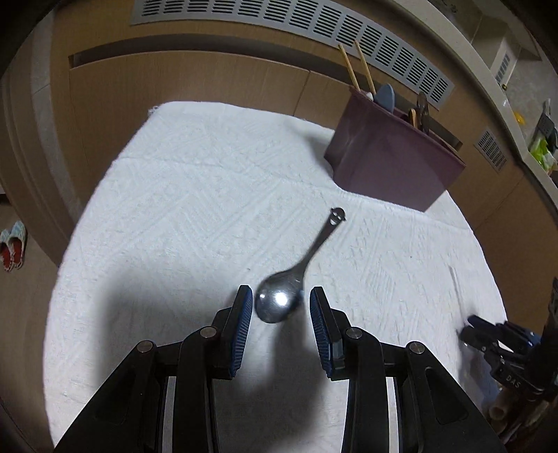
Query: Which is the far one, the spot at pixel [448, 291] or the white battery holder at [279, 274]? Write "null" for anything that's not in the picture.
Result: null
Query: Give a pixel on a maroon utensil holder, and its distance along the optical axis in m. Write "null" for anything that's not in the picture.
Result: [390, 156], 0.195 metres
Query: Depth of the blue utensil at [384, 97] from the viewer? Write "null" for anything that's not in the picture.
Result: 0.150 metres
